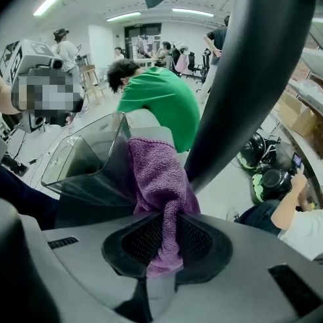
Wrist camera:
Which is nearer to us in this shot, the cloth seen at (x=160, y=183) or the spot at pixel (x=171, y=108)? The cloth seen at (x=160, y=183)
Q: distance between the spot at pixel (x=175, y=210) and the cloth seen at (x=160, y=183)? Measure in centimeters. 3.3 cm
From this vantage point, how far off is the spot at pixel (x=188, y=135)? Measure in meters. 0.631 m
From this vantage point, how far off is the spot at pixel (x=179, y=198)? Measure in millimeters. 100 mm
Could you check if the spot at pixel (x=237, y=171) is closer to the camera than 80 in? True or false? True
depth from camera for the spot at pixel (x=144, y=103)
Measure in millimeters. 508 mm
